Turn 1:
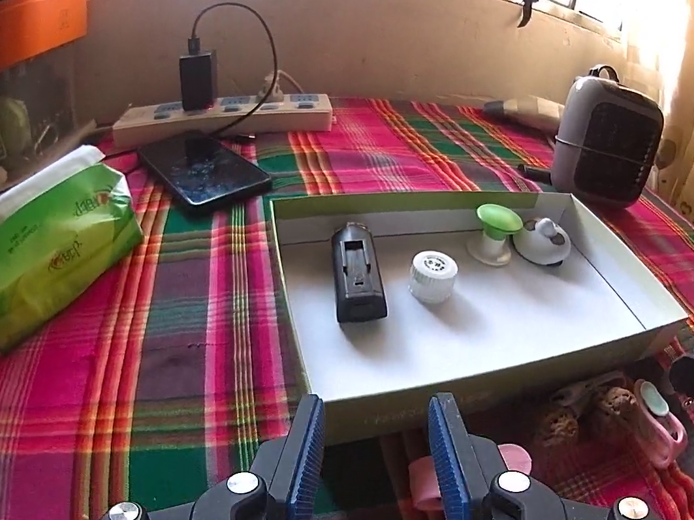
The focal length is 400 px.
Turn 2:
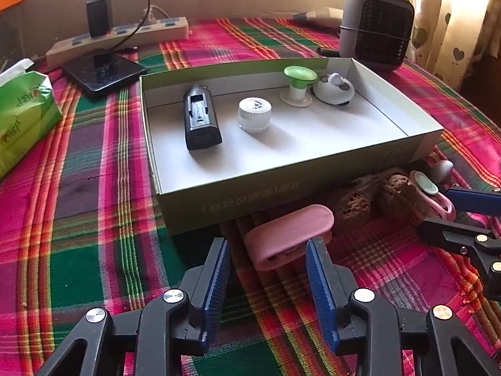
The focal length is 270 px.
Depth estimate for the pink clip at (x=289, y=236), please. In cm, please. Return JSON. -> {"answer_cm": 13.1}
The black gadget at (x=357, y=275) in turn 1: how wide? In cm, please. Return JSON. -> {"answer_cm": 2.5}
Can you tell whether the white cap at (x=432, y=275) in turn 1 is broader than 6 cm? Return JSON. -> {"answer": false}
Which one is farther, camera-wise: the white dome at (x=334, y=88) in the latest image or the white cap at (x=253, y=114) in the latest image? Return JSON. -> {"answer": "white dome"}
